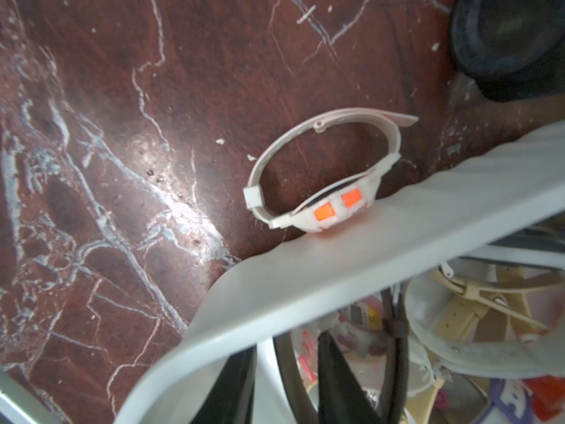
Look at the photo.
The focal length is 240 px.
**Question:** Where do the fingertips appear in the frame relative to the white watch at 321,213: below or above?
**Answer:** below

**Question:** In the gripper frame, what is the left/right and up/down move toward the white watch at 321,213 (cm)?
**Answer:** 1.3 cm right, 4.7 cm up

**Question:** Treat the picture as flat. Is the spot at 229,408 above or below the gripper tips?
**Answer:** below

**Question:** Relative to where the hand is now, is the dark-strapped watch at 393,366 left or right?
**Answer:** right

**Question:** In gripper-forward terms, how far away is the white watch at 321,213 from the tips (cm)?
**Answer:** about 1.5 cm

